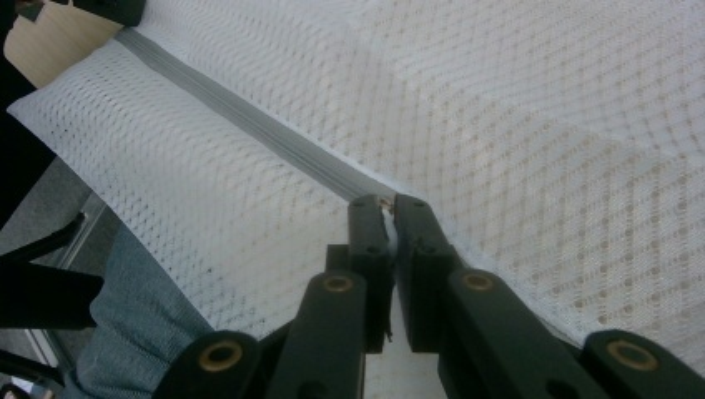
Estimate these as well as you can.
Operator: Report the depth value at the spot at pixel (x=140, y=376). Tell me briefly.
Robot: Roughly 9.7 inches.
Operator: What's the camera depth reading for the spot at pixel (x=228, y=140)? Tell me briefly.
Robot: About 7.9 inches from the camera.
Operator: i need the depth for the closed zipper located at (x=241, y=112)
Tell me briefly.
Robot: About 8.3 inches.
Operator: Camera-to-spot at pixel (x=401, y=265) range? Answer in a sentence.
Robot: I'd estimate 3.4 inches.
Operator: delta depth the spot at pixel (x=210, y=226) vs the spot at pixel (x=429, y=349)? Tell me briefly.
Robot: 4.3 inches behind.
